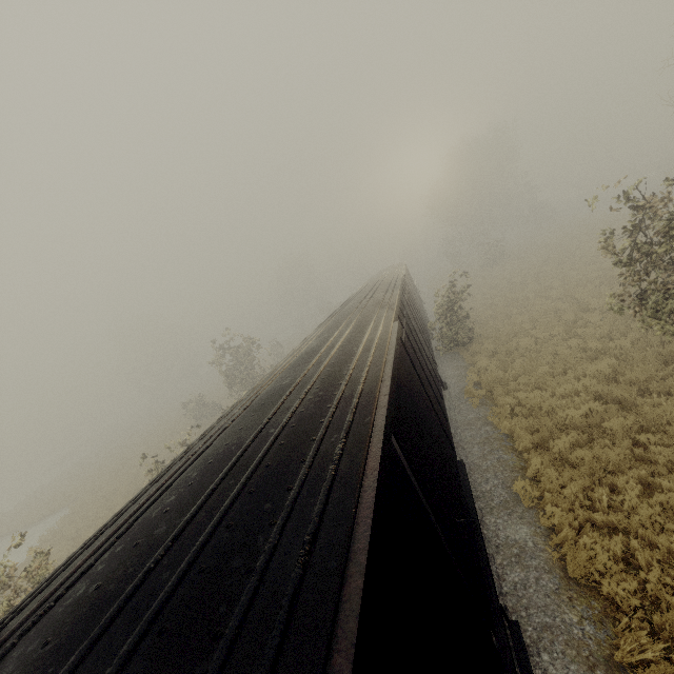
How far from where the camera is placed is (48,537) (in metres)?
21.9

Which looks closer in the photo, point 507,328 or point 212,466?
point 212,466

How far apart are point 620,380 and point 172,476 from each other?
1203 centimetres

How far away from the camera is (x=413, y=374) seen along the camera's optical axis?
277 inches

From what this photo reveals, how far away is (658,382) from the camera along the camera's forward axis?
9.54 metres

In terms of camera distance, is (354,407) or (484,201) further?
(484,201)

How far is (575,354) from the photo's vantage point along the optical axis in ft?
41.5

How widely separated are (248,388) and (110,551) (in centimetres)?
2252

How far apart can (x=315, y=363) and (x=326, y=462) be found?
308cm

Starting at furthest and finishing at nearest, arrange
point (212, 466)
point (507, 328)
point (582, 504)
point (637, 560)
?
point (507, 328)
point (582, 504)
point (637, 560)
point (212, 466)

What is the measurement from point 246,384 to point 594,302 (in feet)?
69.1

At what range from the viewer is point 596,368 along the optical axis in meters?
10.8

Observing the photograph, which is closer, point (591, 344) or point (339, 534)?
point (339, 534)

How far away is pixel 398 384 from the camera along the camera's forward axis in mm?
5066

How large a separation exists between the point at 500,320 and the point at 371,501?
794 inches

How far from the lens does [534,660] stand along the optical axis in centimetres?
498

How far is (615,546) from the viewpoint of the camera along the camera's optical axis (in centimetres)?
616

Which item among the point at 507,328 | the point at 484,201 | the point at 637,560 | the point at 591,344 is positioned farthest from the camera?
the point at 484,201
